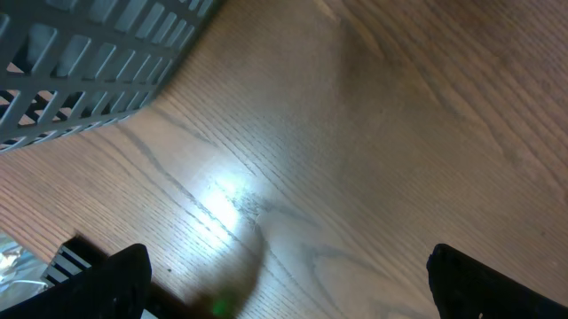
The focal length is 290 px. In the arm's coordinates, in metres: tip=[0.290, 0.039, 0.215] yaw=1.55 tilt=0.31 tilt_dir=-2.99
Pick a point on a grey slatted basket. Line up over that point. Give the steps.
Grey slatted basket: pixel (93, 52)
Where the gripper would land: (296, 159)
Error right in the picture: about -0.117 m
Error up in the picture: about 0.084 m
Picture right, in the arm's axes = (cos(yaw), sin(yaw)) = (cos(1.55), sin(1.55)) = (0.021, 1.000)
Picture up, in the arm's axes = (-sin(yaw), cos(yaw)) = (-1.000, 0.021)
Move = error right * picture right + error up * picture up = -0.117 * (0.021, 1.000) + 0.084 * (-1.000, 0.021) = (-0.086, -0.115) m
Target = tip + move = (0.290, 0.039) + (-0.086, -0.115) = (0.204, -0.076) m
Distance to move = sqrt((-0.086)^2 + (-0.115)^2) = 0.144 m
Lined up before the move (within 0.02 m)? 0.144 >= 0.02, so no
